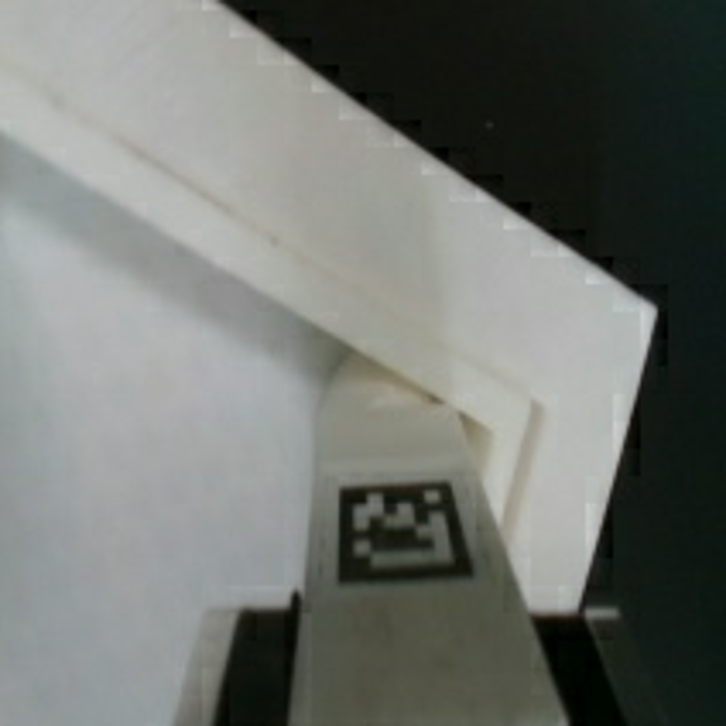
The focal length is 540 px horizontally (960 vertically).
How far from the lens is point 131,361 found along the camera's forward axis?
0.141 m

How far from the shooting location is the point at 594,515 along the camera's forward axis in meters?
0.131

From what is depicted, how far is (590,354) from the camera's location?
12.4cm

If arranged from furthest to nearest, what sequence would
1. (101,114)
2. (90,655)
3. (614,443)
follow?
(90,655) > (614,443) > (101,114)

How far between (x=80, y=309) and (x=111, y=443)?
21 mm

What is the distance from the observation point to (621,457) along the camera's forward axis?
158mm

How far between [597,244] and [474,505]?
0.083 metres

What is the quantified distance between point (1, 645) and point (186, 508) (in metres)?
0.056

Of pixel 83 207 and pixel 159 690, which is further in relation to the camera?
pixel 159 690

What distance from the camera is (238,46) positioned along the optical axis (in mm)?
105

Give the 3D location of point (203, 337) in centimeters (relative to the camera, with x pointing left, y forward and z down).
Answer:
(4.1, 14.1, -0.4)

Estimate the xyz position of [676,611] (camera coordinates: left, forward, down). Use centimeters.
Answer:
(-9.8, 16.8, 4.4)

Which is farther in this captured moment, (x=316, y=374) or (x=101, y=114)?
(x=316, y=374)

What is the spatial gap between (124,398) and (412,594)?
0.099 metres

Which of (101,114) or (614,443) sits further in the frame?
(614,443)

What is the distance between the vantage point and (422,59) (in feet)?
0.445

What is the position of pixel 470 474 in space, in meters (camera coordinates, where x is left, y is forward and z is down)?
(-0.018, 0.091, 0.011)

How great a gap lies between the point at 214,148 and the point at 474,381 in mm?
62

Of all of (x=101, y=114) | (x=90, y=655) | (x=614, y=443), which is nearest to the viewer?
(x=101, y=114)

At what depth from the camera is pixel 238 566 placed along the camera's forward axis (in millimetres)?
152

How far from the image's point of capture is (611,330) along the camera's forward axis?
0.123 m

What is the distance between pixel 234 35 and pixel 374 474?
5.5 cm

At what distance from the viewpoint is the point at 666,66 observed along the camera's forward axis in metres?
0.141
